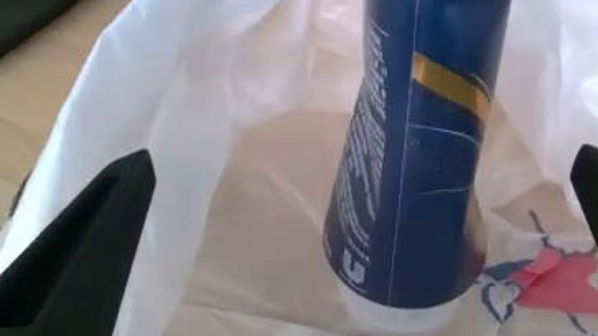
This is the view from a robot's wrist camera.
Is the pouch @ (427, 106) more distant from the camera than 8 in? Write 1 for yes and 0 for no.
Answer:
0
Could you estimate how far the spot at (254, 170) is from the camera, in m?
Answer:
0.233 m
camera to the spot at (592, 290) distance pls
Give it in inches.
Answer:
7.9 in
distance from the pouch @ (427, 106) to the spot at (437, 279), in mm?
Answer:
61 mm
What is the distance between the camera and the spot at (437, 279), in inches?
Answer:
6.2 in
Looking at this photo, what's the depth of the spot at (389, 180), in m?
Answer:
0.137 m
